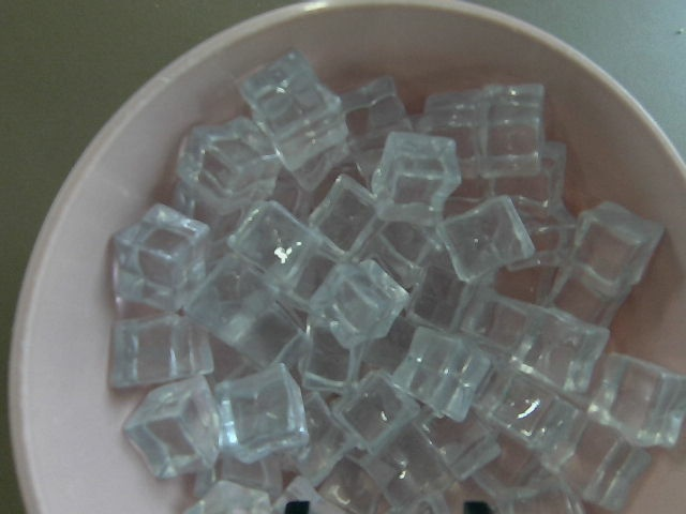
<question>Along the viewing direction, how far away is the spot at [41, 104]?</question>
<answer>0.204 m from the camera.</answer>
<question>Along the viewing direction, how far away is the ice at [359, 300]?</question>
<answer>0.170 m from the camera.</answer>
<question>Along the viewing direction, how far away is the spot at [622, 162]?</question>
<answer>0.160 m from the camera.</answer>
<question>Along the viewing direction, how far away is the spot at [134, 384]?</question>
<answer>0.154 m from the camera.</answer>
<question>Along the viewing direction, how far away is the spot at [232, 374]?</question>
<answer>0.168 m from the camera.</answer>
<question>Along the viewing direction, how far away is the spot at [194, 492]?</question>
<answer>0.165 m from the camera.</answer>
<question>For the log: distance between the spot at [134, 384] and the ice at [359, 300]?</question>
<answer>Close to 0.076 m.</answer>
